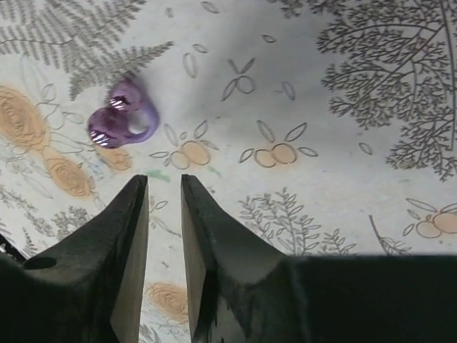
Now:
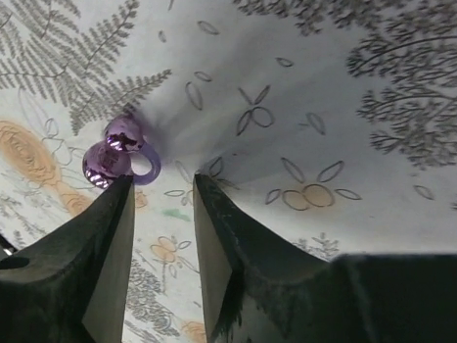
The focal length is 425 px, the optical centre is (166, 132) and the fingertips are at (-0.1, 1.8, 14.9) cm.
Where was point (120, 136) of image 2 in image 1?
[122, 98]
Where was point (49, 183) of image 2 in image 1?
[35, 148]
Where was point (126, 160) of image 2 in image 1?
[124, 120]
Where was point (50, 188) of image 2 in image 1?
[35, 153]
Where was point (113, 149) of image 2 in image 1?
[115, 109]
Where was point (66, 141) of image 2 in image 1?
[61, 106]
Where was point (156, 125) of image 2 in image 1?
[151, 91]
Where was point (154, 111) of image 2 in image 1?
[152, 78]
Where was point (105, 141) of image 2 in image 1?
[108, 103]
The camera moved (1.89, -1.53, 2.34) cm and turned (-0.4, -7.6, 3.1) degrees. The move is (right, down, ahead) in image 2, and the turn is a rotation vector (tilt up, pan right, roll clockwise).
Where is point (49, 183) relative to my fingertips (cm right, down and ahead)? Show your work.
Same point in image 1: (35, 148)
Lens distortion: small
With the camera's turn undone = (35, 148) rotated by (0.4, 7.6, -3.1) degrees = (96, 150)
Disparity in x = 96 - 49 = 47 px
Pixels from centre = 96 - 166 = -70 px
Depth = (focal length · move right - pixels from centre · move ahead) / disparity = (425 · 1.89 - (-70) · 2.34) / 47 = (803.25 - (-163.8)) / 47 = 967.05 / 47 = 20.6 cm
Right of the camera = (x - centre x) · depth / focal length = (49 - 166) · 20.6 / 425 = -5.7 cm
Down from the camera = (y - centre y) · depth / focal length = (183 - 132) · 20.6 / 425 = 2.5 cm
Offset = (right, down, depth) - fingertips = (-5.7, 2.5, 20.6) - (-0.1, 1.8, 14.9) = (-5.6, 0.7, 5.7) cm
Between the fingers? no
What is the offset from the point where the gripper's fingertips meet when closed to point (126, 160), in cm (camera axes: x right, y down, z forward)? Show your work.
Same point in image 1: (124, 120)
Lens distortion: small
With the camera's turn undone = (124, 120) rotated by (0.4, 7.6, -3.1) degrees = (180, 118)
Disparity in x = 180 - 126 = 54 px
Pixels from centre = 180 - 166 = 14 px
Depth = (focal length · move right - pixels from centre · move ahead) / disparity = (425 · 1.89 - 14 · 2.34) / 54 = (803.25 - 32.76) / 54 = 770.49 / 54 = 14.3 cm
Right of the camera = (x - centre x) · depth / focal length = (126 - 166) · 14.3 / 425 = -1.3 cm
Down from the camera = (y - centre y) · depth / focal length = (160 - 132) · 14.3 / 425 = 0.9 cm
Offset = (right, down, depth) - fingertips = (-1.3, 0.9, 14.3) - (-0.1, 1.8, 14.9) = (-1.2, -0.9, -0.6) cm
Between the fingers? maybe
